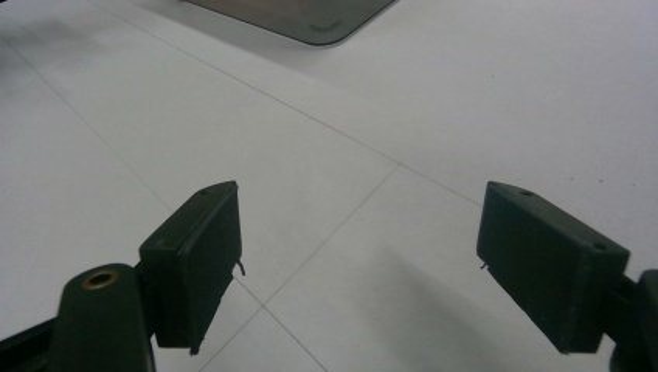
Which of the spot at pixel (637, 211) and the spot at pixel (475, 36) is the camera farther from? Use a full sentence.
Answer:
Comparing the spot at pixel (637, 211) with the spot at pixel (475, 36), the object at greater depth is the spot at pixel (475, 36).
Which of the spot at pixel (624, 197) and the spot at pixel (232, 264) is the camera farther from? Use a full sentence.
Answer:
Comparing the spot at pixel (624, 197) with the spot at pixel (232, 264), the object at greater depth is the spot at pixel (624, 197).
Which of the spot at pixel (401, 230) and the spot at pixel (326, 174) is the camera farther from? Use a full sentence.
Answer:
Comparing the spot at pixel (401, 230) with the spot at pixel (326, 174), the object at greater depth is the spot at pixel (326, 174).
Taking depth into account, what's the distance between the spot at pixel (328, 17) and the spot at pixel (401, 230)? Use a full sentence.
Answer:
A string stretched from the spot at pixel (328, 17) to the spot at pixel (401, 230) would measure 19.4cm.
Find the depth of the spot at pixel (328, 17). Use a full sentence.
Answer:
From the lens, the spot at pixel (328, 17) is about 26.4cm away.
How far do you reckon the spot at pixel (326, 174) is from the spot at pixel (475, 36)? Use a full sentence.
Answer:
From the spot at pixel (326, 174) to the spot at pixel (475, 36) it is 14.7cm.
The spot at pixel (637, 211) is how far from the spot at pixel (624, 197)? Use a full sentence.
Answer:
Between the spot at pixel (624, 197) and the spot at pixel (637, 211), the distance is 0.7cm.
